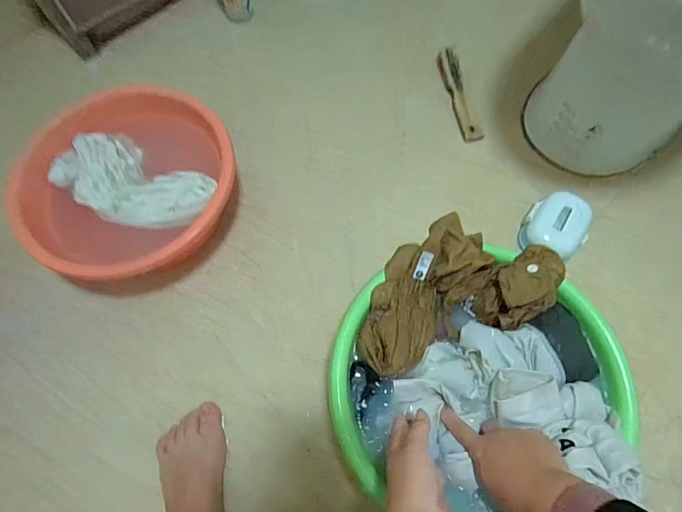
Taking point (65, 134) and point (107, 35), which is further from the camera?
point (107, 35)

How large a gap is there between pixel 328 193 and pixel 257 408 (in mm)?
405

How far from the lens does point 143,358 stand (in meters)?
0.66

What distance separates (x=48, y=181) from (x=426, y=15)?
2.766ft

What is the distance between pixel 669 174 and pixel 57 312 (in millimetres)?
1114

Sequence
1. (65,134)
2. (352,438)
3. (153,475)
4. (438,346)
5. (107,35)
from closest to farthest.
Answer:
1. (352,438)
2. (438,346)
3. (153,475)
4. (65,134)
5. (107,35)

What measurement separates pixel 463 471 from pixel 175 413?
430mm

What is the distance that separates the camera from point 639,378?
0.64 meters

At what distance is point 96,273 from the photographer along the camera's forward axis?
1.927 ft

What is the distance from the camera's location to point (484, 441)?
462mm

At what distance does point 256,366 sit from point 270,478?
16.2cm

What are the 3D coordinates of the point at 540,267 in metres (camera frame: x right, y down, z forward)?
(0.259, 0.014, 0.522)

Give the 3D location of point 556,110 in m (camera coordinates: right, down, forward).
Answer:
(0.376, -0.254, 0.703)

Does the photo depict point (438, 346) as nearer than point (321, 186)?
Yes

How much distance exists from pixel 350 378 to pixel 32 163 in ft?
1.96

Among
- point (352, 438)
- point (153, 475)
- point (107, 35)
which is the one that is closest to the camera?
point (352, 438)

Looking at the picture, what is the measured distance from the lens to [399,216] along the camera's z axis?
75.3 centimetres

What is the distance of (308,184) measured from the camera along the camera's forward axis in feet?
2.58

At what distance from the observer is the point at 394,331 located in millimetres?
527

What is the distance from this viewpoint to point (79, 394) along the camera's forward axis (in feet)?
2.12

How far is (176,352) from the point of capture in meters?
0.66

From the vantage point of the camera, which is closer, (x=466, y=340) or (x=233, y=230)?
(x=466, y=340)

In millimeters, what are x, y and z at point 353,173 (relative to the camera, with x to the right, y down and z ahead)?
(25, -163, 798)
